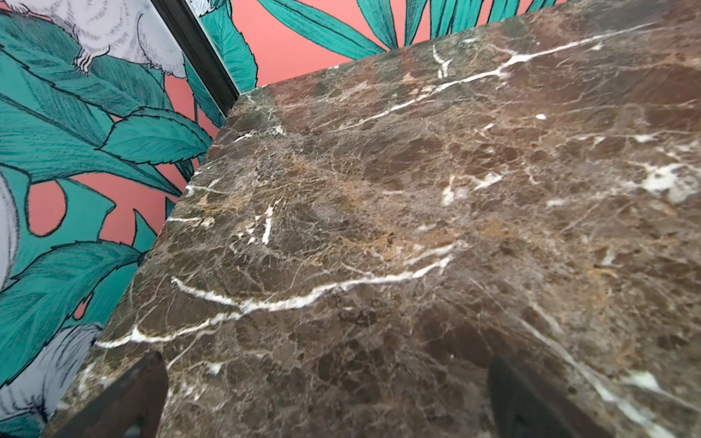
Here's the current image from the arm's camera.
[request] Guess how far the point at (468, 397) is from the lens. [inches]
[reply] Approximately 6.7 inches.
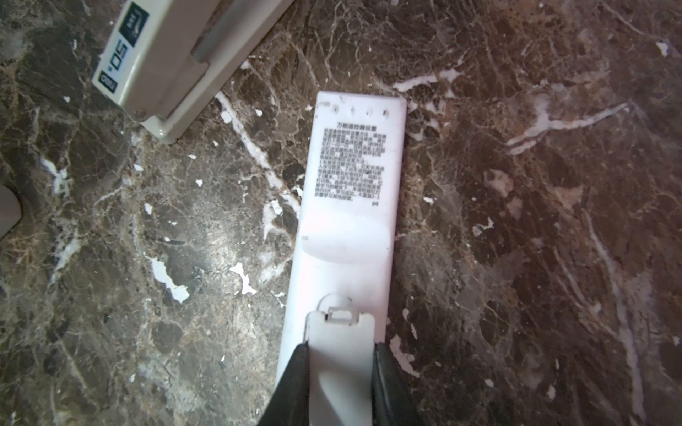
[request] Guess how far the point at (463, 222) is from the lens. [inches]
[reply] Approximately 5.2 inches.
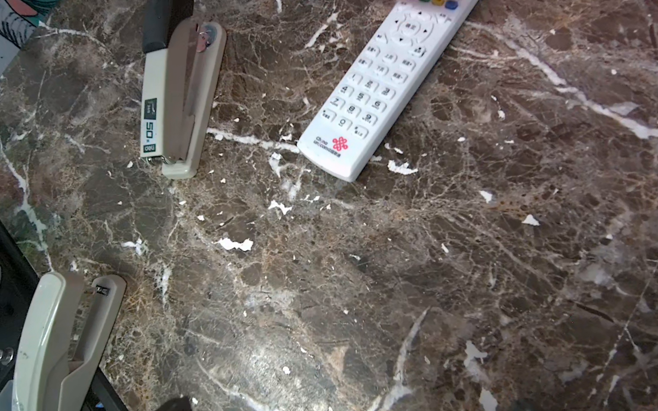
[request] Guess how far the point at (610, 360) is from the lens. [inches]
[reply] Approximately 5.7 inches.
